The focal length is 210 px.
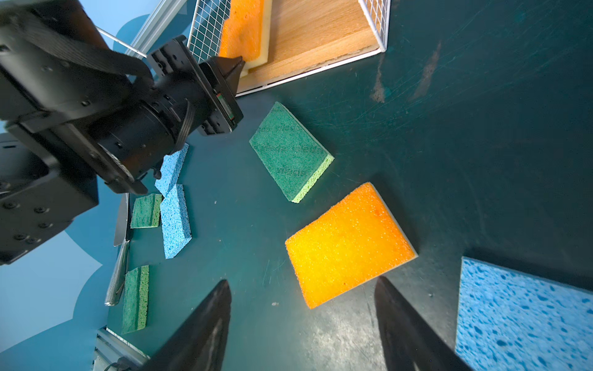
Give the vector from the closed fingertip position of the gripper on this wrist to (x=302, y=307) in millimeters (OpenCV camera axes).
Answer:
(6, 91, 141)

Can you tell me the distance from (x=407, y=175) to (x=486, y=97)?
3.25 inches

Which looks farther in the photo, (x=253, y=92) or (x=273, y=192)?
(x=253, y=92)

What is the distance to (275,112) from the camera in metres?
0.288

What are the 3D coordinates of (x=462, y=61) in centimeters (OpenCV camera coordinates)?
(14.7, -9.3, 18.4)

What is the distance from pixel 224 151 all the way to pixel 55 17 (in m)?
0.260

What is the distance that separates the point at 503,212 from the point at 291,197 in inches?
7.30

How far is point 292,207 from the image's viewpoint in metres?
0.268

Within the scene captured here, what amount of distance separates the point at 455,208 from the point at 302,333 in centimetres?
19.5

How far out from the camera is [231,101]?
0.249 m

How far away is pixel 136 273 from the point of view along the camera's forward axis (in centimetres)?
47.1

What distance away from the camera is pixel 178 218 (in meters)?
0.408

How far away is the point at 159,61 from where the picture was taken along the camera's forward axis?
214 mm

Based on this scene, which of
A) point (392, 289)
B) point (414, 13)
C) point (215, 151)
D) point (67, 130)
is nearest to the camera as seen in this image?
point (392, 289)

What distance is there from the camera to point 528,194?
147mm

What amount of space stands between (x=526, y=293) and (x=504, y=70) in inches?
6.05

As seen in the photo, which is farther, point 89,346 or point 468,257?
point 89,346

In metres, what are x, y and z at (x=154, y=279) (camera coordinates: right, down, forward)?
(-0.312, 0.216, 0.456)

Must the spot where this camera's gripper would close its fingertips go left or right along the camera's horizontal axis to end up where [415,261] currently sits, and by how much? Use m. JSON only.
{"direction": "right", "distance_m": 0.103}

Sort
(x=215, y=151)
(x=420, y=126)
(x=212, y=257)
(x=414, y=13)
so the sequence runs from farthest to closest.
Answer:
(x=215, y=151) → (x=212, y=257) → (x=414, y=13) → (x=420, y=126)

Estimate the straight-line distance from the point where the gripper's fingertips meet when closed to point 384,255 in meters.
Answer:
0.112

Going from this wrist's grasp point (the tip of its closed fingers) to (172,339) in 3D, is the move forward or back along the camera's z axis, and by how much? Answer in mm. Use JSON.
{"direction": "back", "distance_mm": 31}

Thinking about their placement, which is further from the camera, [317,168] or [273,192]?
[273,192]

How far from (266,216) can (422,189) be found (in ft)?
0.633

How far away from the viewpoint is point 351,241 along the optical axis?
19.6cm

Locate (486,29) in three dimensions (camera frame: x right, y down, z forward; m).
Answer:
(0.163, -0.115, 0.178)

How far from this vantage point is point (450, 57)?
0.624 feet
